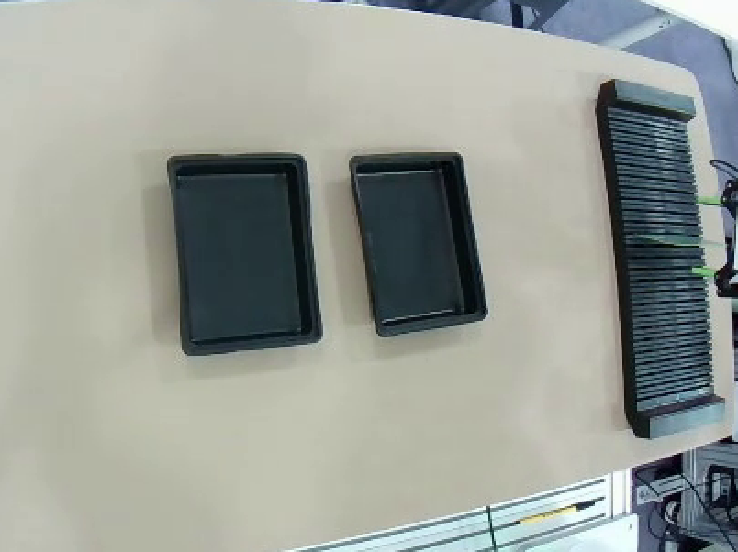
### How wide should I open the fingers to get around the tray at <243, 204>? I need it in centimetres.
13.1 centimetres.

### Quick one: depth of the tray at <243, 204>? I need it in centimetres.
64.6 centimetres.

### Measure the tray at <243, 204> for me, longest side. I need it in centimetres.
19.0 centimetres.

